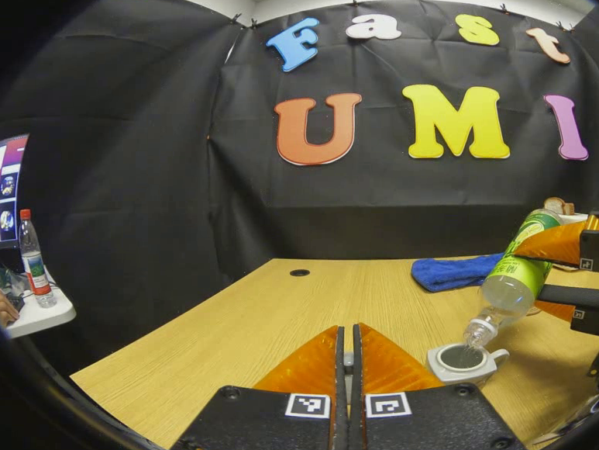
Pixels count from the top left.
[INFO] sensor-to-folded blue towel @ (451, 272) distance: 434 mm
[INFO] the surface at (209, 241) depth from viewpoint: 881 mm
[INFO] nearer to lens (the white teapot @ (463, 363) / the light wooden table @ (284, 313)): The white teapot
